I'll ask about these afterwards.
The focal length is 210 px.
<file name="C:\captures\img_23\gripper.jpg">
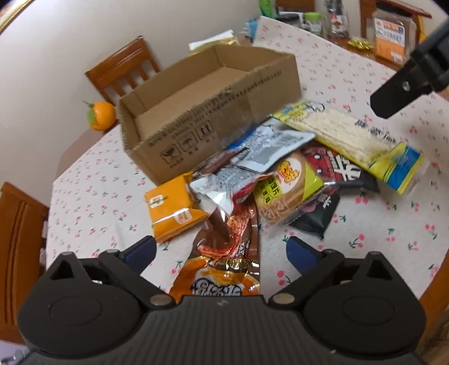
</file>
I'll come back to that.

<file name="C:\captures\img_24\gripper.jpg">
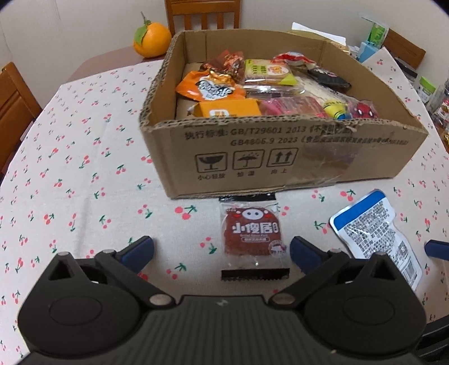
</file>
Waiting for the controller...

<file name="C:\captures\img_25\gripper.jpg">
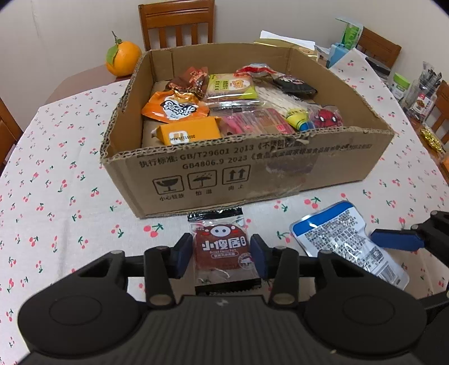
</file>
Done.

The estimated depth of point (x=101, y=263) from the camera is 8.2 centimeters.
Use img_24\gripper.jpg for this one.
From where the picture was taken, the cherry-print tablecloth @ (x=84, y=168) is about 19.2 centimeters away.
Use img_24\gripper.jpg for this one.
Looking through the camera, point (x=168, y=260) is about 14.4 centimeters away.
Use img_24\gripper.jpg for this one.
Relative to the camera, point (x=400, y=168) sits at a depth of 16.7 centimeters.
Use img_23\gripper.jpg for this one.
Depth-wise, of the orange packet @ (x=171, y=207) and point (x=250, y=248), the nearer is point (x=250, y=248).
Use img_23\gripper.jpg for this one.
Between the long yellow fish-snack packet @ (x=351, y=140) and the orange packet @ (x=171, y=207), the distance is 19.2 centimeters.
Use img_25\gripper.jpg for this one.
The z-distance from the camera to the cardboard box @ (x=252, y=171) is 15.0 centimeters.
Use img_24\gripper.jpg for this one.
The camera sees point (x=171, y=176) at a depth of 14.3 centimeters.
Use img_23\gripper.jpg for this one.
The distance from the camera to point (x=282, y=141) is 19.9 centimeters.
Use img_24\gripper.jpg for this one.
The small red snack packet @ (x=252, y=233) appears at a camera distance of 15.5 centimeters.
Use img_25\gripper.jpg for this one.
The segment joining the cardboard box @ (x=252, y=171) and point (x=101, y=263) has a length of 11.4 centimeters.
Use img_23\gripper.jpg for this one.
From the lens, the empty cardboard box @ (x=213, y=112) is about 23.0 centimeters away.
